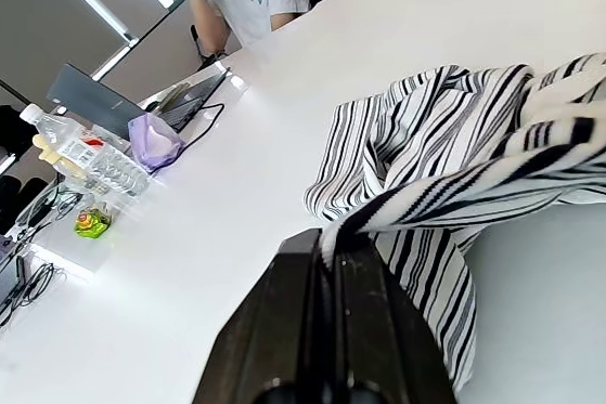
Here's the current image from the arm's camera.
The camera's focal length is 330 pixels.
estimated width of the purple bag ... 12 cm.
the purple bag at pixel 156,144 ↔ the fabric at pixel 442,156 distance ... 62 cm.
